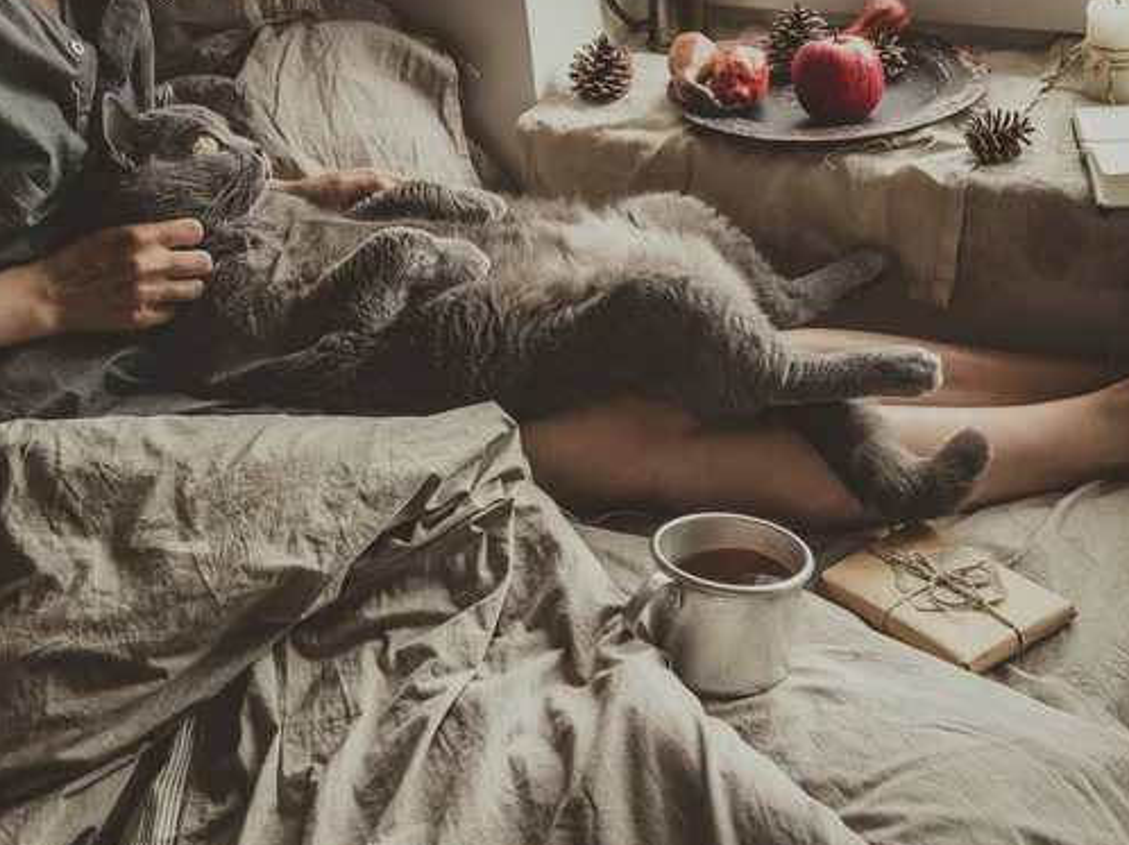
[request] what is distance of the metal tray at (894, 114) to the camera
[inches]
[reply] 83.5 in
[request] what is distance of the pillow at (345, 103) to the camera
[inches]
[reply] 86.9 in
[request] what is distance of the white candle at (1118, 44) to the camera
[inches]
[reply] 82.3 in
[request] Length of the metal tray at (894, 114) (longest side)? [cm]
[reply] 32.4 cm
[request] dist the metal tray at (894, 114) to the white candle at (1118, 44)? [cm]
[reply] 24.1 cm
